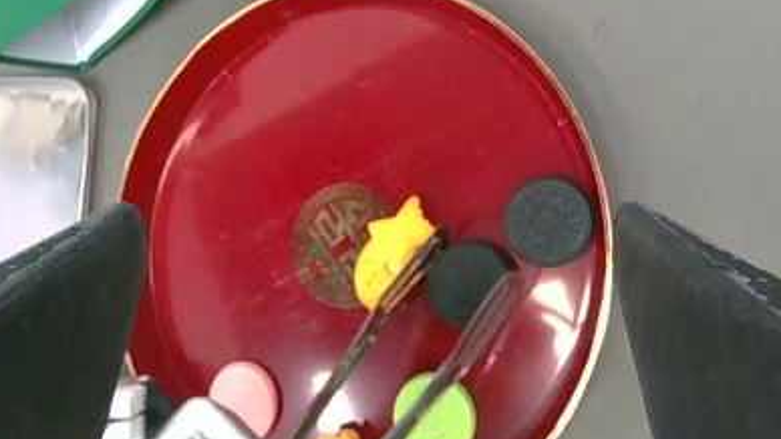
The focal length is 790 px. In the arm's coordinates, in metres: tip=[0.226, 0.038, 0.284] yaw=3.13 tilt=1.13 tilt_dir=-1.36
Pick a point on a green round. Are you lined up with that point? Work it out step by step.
Green round: at (437, 417)
Spot straight below the gripper: (608, 259)
Error right in the image ~ -0.089 m
Error up in the image ~ -0.080 m
Image right, in the arm's axes = (cos(yaw), sin(yaw)) = (cos(3.13), sin(3.13)) = (-1.000, 0.012)
Image up, in the arm's axes = (-sin(yaw), cos(yaw)) = (-0.012, -1.000)
Move = error right * image right + error up * image up = -0.089 * (-1.000, 0.012) + (-0.080) * (-0.012, -1.000) = (0.090, 0.079) m
New position = tip + move = (0.226, 0.038) + (0.090, 0.079) = (0.316, 0.117) m
Length of the move = sqrt(0.090**2 + 0.079**2) = 0.120 m
Lined up (within 0.02 m)? 0.120 >= 0.02, so no
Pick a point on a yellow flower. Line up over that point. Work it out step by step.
Yellow flower: at (393, 248)
Spot straight below the gripper: (608, 259)
Error right in the image ~ -0.110 m
Error up in the image ~ 0.006 m
Image right, in the arm's axes = (cos(yaw), sin(yaw)) = (cos(3.13), sin(3.13)) = (-1.000, 0.012)
Image up, in the arm's axes = (-sin(yaw), cos(yaw)) = (-0.012, -1.000)
Move = error right * image right + error up * image up = -0.110 * (-1.000, 0.012) + 0.006 * (-0.012, -1.000) = (0.110, -0.007) m
New position = tip + move = (0.226, 0.038) + (0.110, -0.007) = (0.336, 0.031) m
Length of the move = sqrt(0.110**2 + (-0.007)**2) = 0.110 m
Lined up before the move (within 0.02 m)? 0.110 >= 0.02, so no
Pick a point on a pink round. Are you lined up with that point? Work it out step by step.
Pink round: at (244, 395)
Spot straight below the gripper: (608, 259)
Error right in the image ~ -0.208 m
Error up in the image ~ -0.076 m
Image right, in the arm's axes = (cos(yaw), sin(yaw)) = (cos(3.13), sin(3.13)) = (-1.000, 0.012)
Image up, in the arm's axes = (-sin(yaw), cos(yaw)) = (-0.012, -1.000)
Move = error right * image right + error up * image up = -0.208 * (-1.000, 0.012) + (-0.076) * (-0.012, -1.000) = (0.209, 0.074) m
New position = tip + move = (0.226, 0.038) + (0.209, 0.074) = (0.435, 0.112) m
Length of the move = sqrt(0.209**2 + 0.074**2) = 0.222 m
Lined up (within 0.02 m)? 0.222 >= 0.02, so no
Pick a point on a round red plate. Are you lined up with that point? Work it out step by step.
Round red plate: at (256, 127)
Spot straight below the gripper: (608, 259)
Error right in the image ~ -0.206 m
Error up in the image ~ 0.081 m
Image right, in the arm's axes = (cos(yaw), sin(yaw)) = (cos(3.13), sin(3.13)) = (-1.000, 0.012)
Image up, in the arm's axes = (-sin(yaw), cos(yaw)) = (-0.012, -1.000)
Move = error right * image right + error up * image up = -0.206 * (-1.000, 0.012) + 0.081 * (-0.012, -1.000) = (0.205, -0.083) m
New position = tip + move = (0.226, 0.038) + (0.205, -0.083) = (0.431, -0.045) m
Length of the move = sqrt(0.205**2 + (-0.083)**2) = 0.221 m
Lined up (within 0.02 m)? 0.221 >= 0.02, so no
